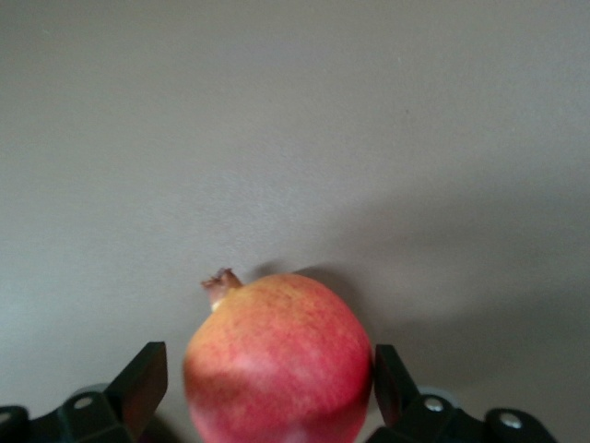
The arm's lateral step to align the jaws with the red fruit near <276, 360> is 3 millimeters to the right.
